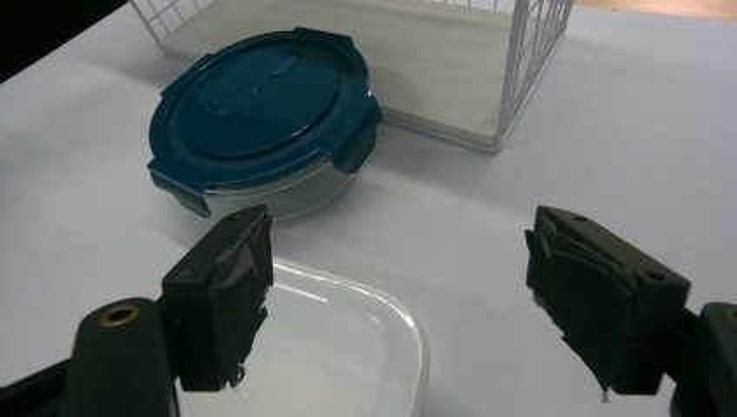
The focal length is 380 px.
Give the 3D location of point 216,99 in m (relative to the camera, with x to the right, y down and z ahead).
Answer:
(-0.101, -0.072, 0.250)

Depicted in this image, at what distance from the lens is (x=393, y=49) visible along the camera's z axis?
0.340 meters

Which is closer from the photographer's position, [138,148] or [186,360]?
[186,360]

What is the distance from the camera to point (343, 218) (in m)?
0.265

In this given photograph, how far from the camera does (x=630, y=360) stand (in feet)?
0.221

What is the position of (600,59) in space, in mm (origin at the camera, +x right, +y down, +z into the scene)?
(192, -122, 309)

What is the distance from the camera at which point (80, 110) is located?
15.59 inches

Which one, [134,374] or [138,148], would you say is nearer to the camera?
[134,374]

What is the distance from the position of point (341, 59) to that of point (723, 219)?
25.2 centimetres

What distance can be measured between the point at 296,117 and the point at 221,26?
268 millimetres

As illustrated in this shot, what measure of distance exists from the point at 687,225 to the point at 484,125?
0.443ft

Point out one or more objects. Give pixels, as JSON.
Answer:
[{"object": "clear container", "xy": [348, 346]}]

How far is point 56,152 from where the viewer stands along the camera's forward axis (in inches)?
14.23

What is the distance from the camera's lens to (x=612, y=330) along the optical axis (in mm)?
70

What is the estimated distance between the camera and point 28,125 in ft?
1.293

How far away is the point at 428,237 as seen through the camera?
0.807 ft

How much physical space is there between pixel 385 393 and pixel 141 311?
0.535ft

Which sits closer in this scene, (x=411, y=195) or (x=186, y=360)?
(x=186, y=360)
